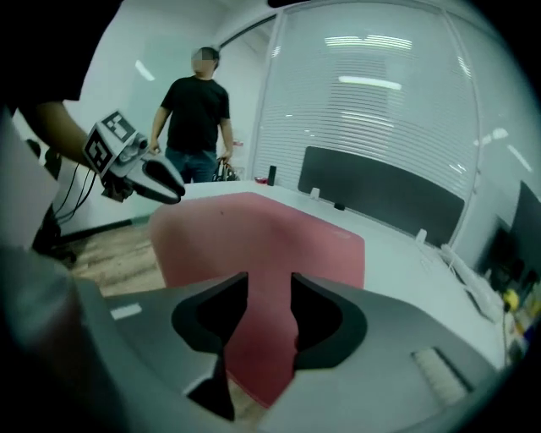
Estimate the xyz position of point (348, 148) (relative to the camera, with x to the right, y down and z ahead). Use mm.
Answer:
(354, -288, 494)

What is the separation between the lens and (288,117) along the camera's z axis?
0.629 metres

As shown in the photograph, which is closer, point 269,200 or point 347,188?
point 269,200

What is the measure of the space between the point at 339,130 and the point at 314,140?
134mm

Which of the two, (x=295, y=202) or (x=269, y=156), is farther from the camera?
(x=269, y=156)

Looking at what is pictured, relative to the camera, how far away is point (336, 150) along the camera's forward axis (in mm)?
529

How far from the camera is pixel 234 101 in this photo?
1607 mm

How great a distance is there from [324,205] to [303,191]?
137 mm

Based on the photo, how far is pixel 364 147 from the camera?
1.479 ft

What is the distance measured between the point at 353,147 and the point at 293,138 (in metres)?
0.317

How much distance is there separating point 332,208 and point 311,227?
11.71 inches

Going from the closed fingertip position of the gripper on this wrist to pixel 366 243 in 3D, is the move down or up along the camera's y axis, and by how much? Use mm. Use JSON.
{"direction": "down", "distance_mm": 32}

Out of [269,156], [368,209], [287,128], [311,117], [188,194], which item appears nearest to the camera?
[188,194]

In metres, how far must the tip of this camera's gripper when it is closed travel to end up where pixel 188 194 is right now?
0.413

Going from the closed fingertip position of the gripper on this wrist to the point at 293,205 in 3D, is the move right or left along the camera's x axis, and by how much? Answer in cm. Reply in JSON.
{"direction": "right", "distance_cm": 9.5}

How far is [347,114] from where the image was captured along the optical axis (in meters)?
0.452

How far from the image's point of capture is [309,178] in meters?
0.603

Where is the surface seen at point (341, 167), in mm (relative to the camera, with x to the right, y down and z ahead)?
(312, -193, 502)

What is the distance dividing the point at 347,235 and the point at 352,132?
0.486 metres

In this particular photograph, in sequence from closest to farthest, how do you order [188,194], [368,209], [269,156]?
1. [188,194]
2. [368,209]
3. [269,156]

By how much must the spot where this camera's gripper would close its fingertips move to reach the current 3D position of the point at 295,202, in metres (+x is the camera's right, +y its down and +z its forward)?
(0.109, -0.091, 0.411)

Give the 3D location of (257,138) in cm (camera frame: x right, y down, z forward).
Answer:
(-8.8, -49.1, 78.3)

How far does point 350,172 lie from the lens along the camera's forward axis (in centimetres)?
48.6

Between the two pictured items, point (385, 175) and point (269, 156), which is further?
point (269, 156)

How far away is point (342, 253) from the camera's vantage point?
0.736 feet

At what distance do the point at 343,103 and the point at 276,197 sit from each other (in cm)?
55.8

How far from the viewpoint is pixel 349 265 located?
193 mm
